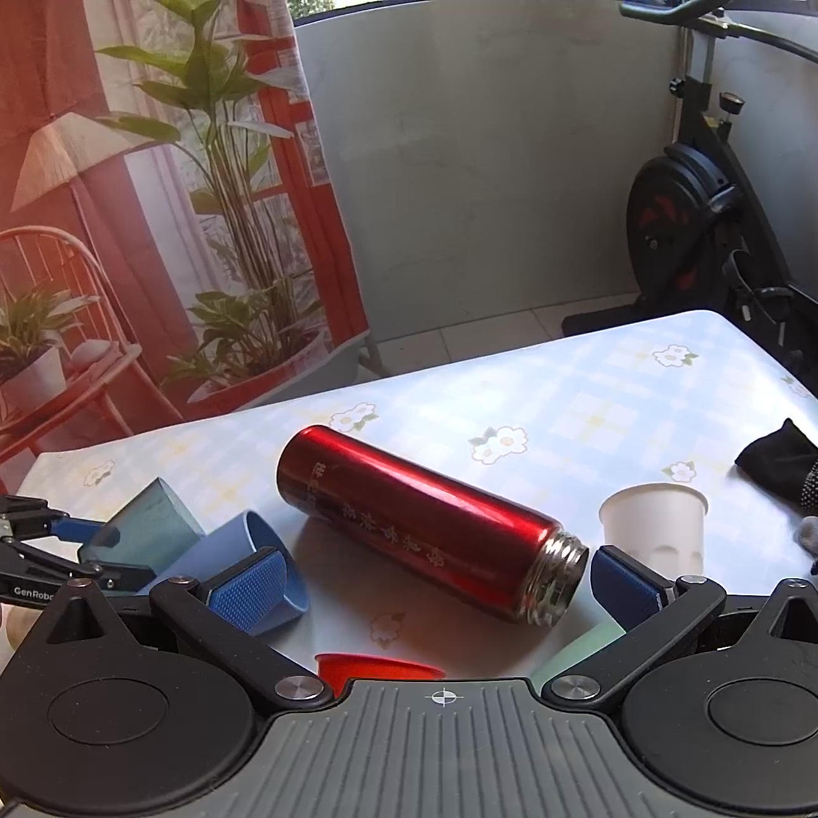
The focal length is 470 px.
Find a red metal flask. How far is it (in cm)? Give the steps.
Pixel: (423, 510)
Endpoints: (408, 569), (447, 477)
Span in the image = √((447 − 408)² + (569 − 477)²) = 100 px
Physical span ≈ 5.6 cm
Distance from the camera = focal length × physical span ÷ span in the image = 470 × 5.6 ÷ 100 = 26.3 cm
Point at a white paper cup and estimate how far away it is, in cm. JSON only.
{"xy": [655, 523], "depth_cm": 22.4}
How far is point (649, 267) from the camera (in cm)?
114.7
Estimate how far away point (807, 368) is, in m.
0.71
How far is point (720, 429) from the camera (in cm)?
33.7
